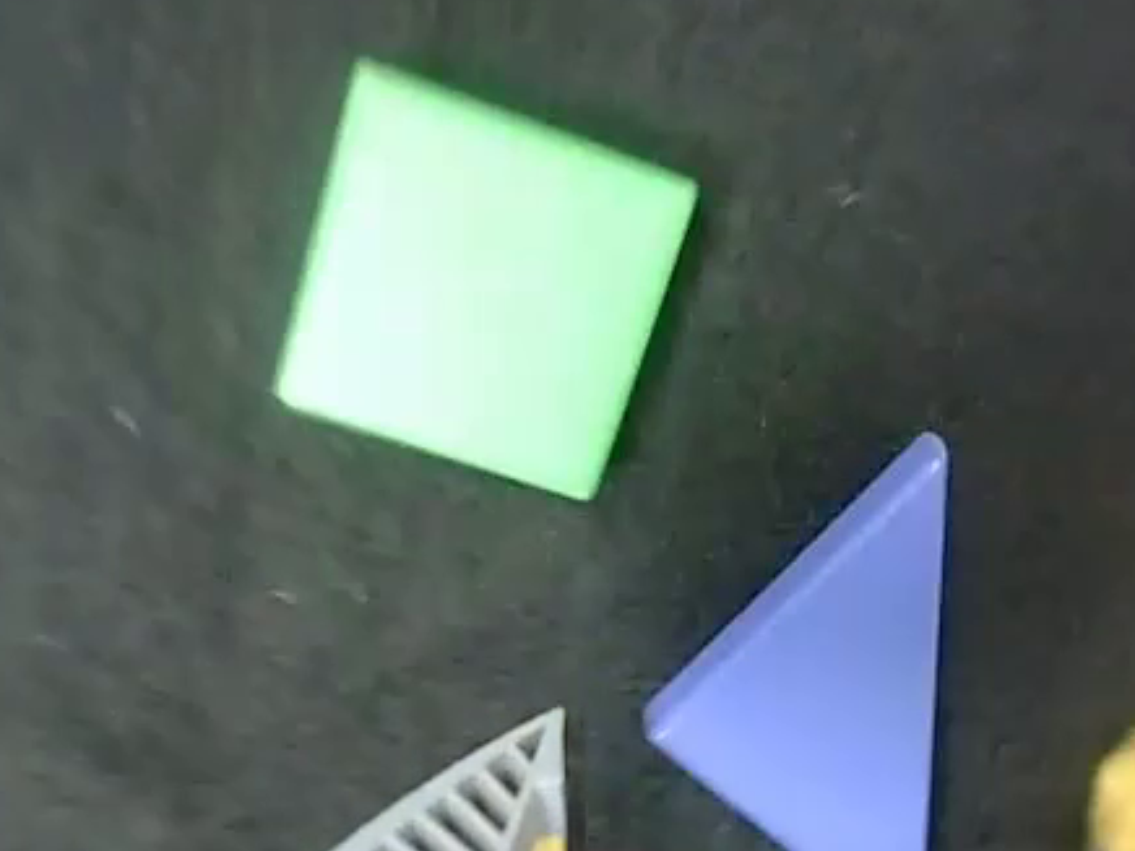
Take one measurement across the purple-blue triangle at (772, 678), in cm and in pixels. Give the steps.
Actual span ≈ 3.0 cm
Endpoints: (677, 674), (934, 687)
Apparent span = √((934 − 677)² + (687 − 674)²) = 257 px
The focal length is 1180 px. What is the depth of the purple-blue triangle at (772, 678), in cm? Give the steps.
Distance = focal length × actual span ÷ apparent span = 1180 × 3.0 ÷ 257 = 13.8 cm
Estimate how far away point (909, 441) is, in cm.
13.2
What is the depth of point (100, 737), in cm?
14.4
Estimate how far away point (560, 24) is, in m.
0.12
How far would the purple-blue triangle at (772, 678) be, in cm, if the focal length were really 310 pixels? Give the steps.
Distance = focal length × actual span ÷ apparent span = 310 × 3.0 ÷ 257 = 3.6 cm
